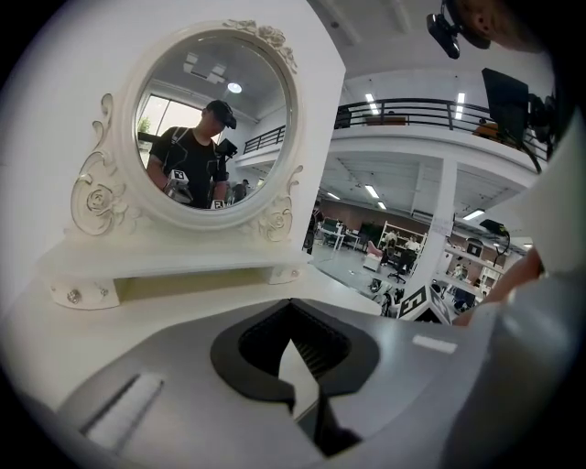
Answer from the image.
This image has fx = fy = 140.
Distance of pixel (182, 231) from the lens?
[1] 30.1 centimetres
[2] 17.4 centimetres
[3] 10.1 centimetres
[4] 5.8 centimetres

[1] 30.1 centimetres

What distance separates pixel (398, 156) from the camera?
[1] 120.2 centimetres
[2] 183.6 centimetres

[2] 183.6 centimetres

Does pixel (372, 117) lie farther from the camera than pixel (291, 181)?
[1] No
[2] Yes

[2] Yes

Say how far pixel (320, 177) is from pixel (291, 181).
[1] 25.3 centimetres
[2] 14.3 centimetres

[1] 25.3 centimetres

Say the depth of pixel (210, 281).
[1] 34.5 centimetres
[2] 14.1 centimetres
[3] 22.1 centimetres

[1] 34.5 centimetres

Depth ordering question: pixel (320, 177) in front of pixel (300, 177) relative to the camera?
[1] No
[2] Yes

[1] No

